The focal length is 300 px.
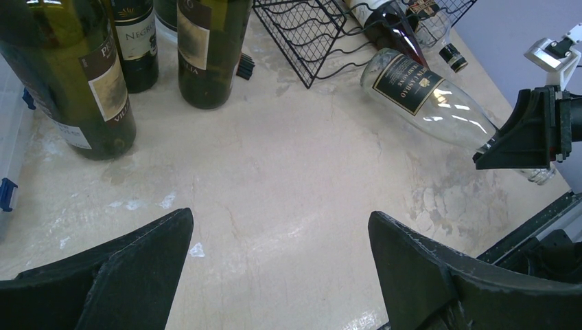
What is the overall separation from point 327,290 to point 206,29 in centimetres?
33.5

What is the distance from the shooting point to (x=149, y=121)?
0.391 m

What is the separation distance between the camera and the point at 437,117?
437 millimetres

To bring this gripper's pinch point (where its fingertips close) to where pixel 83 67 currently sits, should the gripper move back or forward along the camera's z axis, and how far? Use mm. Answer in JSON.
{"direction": "forward", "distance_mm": 75}

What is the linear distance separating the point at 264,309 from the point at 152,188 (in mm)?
196

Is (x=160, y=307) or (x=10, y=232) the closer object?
(x=160, y=307)

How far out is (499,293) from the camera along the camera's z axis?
0.056 m

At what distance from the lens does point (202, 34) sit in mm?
302

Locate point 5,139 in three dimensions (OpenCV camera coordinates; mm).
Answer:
(-296, -27, 300)

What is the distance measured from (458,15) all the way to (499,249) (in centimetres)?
62.3

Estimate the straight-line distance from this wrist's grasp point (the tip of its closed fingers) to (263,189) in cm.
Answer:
26.1

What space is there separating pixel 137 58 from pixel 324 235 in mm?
323

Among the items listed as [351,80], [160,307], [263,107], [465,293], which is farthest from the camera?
[351,80]

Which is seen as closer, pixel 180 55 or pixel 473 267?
pixel 473 267

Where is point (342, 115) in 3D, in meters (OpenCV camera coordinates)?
(0.083, -0.088, 0.511)

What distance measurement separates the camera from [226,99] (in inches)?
17.02

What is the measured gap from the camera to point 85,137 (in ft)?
0.962

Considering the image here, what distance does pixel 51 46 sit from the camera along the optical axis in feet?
0.654

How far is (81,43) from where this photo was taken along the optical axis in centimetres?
21.0

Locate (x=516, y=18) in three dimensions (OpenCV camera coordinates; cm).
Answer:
(52.7, -34.9, 69.6)

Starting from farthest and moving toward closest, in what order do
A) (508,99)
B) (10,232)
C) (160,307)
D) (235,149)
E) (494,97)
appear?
1. (508,99)
2. (494,97)
3. (235,149)
4. (10,232)
5. (160,307)

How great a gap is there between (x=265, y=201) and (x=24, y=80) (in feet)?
0.878

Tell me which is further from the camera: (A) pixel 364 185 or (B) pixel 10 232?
(A) pixel 364 185

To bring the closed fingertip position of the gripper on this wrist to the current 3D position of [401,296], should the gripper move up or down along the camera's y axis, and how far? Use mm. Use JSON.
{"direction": "down", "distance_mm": 22}

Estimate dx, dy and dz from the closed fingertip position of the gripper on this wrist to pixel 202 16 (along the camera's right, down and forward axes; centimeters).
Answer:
(-8.2, -16.9, 13.6)

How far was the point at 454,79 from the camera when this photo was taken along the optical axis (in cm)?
67.1
